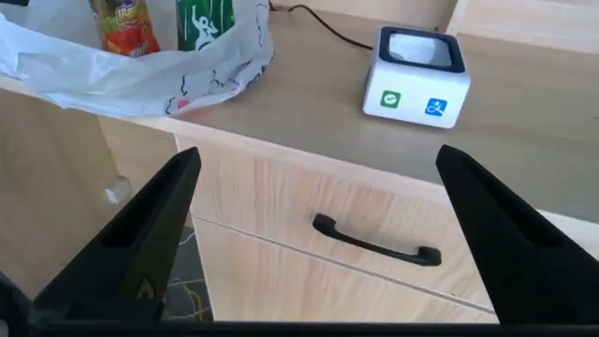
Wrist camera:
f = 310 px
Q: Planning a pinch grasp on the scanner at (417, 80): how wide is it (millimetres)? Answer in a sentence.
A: Edge to edge, the scanner at (417, 80) spans 96 mm.
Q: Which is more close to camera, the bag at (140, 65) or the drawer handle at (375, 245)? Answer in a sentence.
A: The nearer to the camera, of the bag at (140, 65) and the drawer handle at (375, 245), is the bag.
